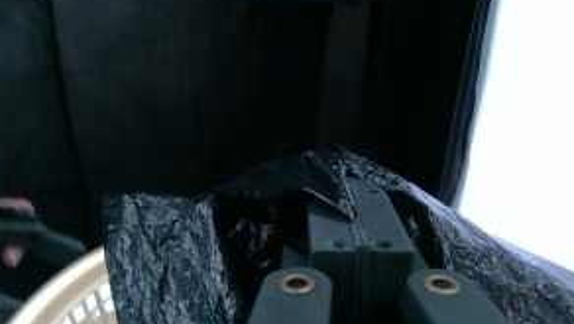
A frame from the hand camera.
Which one is closer to the lens, the surface at column 370, row 101 or the surface at column 79, row 130, in this image? The surface at column 79, row 130
Which one is closer to the lens, the surface at column 547, row 77 or the surface at column 172, row 130, in this image? The surface at column 172, row 130
Which one is closer to the lens, the surface at column 264, row 136 or the surface at column 111, row 26, in this image? The surface at column 111, row 26
How far apart, point to point, are the surface at column 490, row 146 and the surface at column 264, row 136? Use meters. Approx. 1.03 m
distance camera the surface at column 490, row 146
Use meters. Approx. 1.86 m
How far is the surface at column 547, row 77 from the surface at column 172, row 130? Use meters. Approx. 1.40 m
